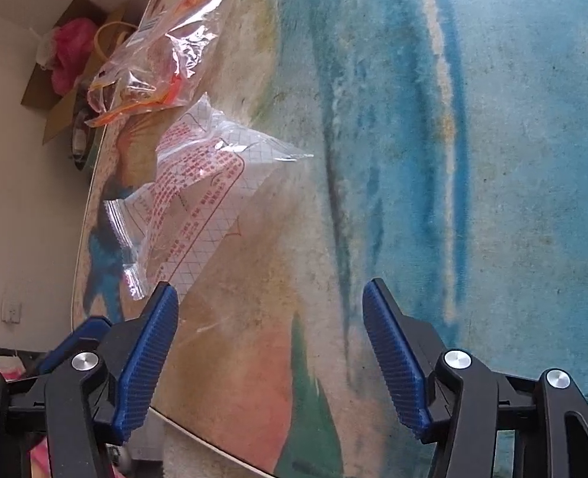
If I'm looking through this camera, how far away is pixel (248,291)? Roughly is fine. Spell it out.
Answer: one hundred seventy-nine millimetres
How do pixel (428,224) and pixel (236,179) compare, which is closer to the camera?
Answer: pixel (428,224)
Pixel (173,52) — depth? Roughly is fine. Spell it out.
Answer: two hundred twenty-nine millimetres
